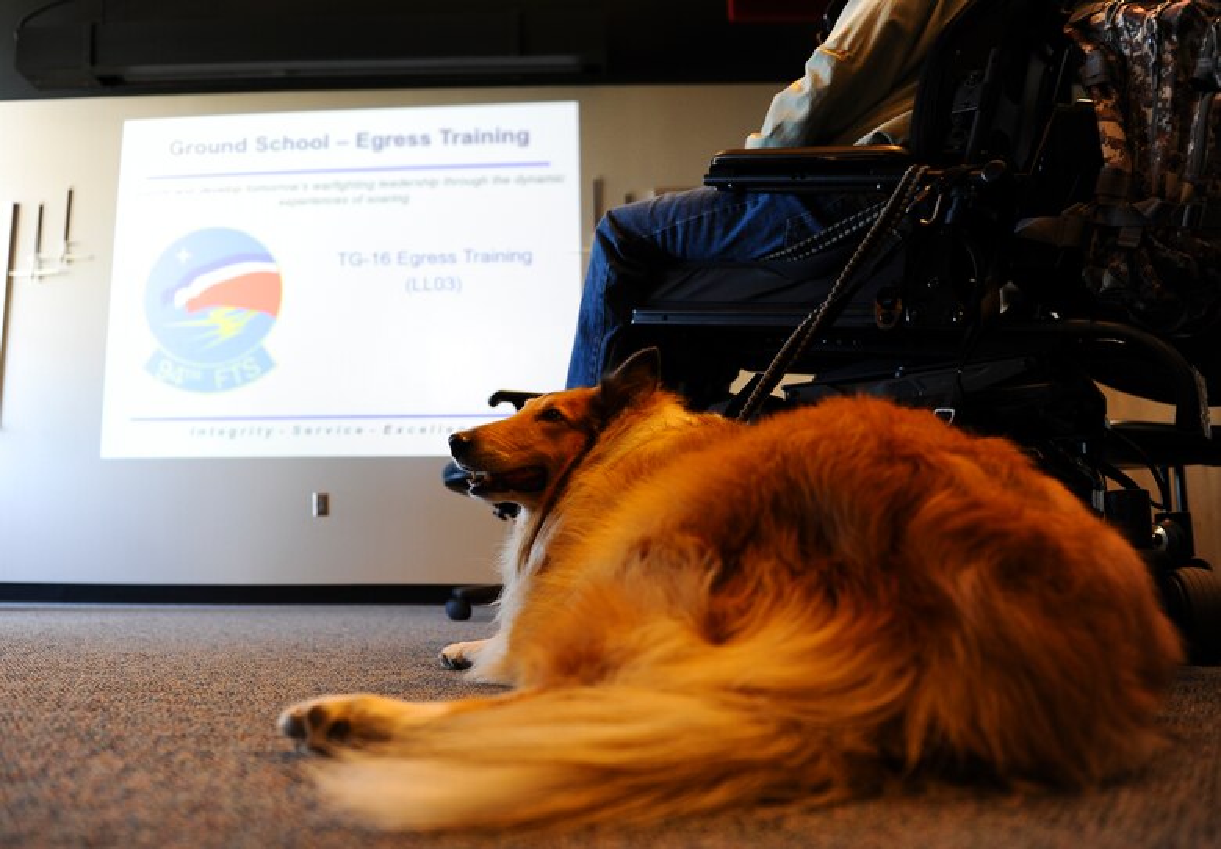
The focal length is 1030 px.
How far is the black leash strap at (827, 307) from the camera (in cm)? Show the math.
Edges: (925, 165), (738, 419)
Actual span ≈ 43.1 cm
Span in pixels = √((925 - 738)² + (419 - 165)²) = 315 px
Depth = focal length · actual span / span in pixels = 1030 · 43.1 / 315 = 140.9 cm
